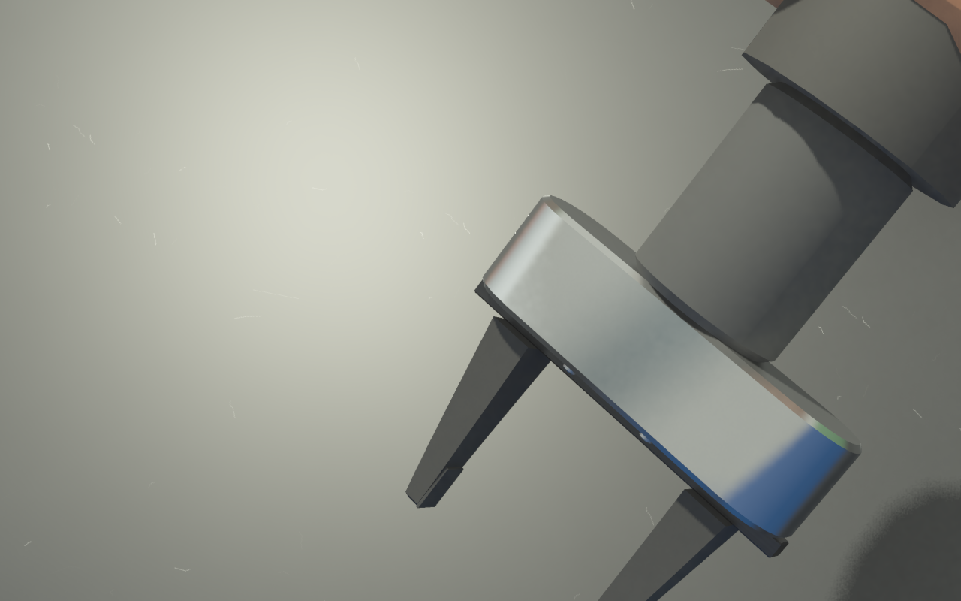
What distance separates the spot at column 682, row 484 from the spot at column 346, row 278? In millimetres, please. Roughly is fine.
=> 196 mm.
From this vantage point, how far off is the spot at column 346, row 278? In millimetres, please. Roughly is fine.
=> 659 mm.
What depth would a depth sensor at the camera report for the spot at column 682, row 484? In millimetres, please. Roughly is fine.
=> 614 mm.
